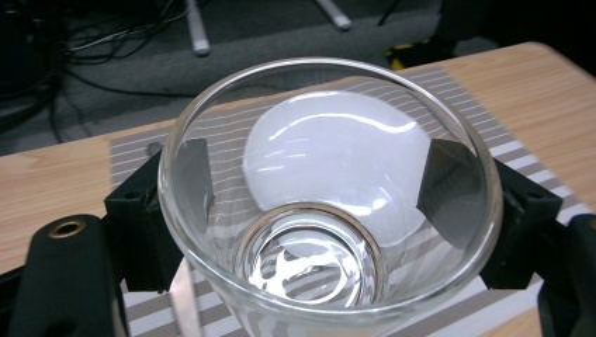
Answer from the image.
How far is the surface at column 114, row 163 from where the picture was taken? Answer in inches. Roughly 12.6 inches.
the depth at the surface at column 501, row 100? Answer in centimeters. Depth: 41.5 centimeters.
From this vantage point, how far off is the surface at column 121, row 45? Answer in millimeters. 1472 millimeters.
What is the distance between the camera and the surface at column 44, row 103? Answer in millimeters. Estimated at 1216 millimeters.
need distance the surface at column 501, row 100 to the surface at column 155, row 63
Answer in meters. 1.423 meters or so.
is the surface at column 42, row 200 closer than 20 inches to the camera yes
